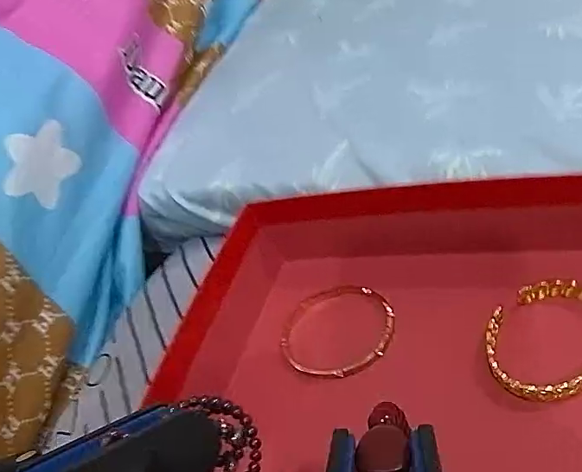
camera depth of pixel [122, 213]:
419 millimeters.
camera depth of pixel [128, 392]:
321 millimeters.
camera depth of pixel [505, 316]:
229 millimeters.
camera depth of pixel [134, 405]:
309 millimeters.
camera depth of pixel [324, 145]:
330 millimeters.
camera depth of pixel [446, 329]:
240 millimeters.
